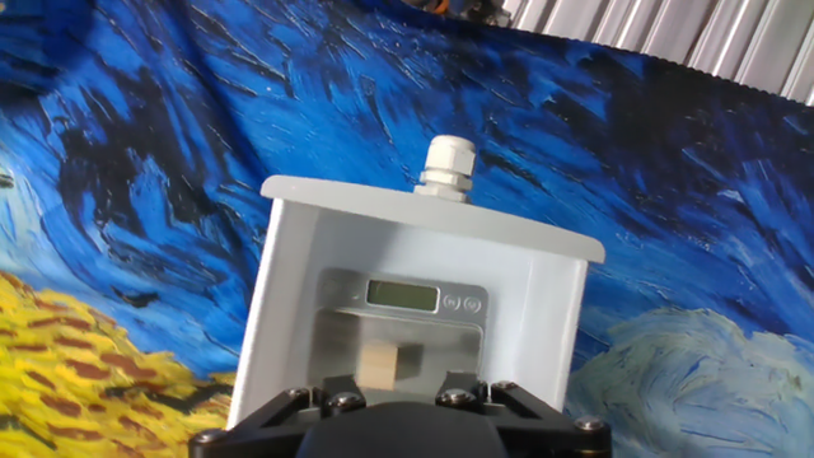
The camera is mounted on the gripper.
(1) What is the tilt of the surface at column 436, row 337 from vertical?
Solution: ~84°
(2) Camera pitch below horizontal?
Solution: ~89°
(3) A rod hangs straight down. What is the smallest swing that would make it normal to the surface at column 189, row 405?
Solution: ~0°
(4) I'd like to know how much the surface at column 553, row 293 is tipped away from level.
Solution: ~88°
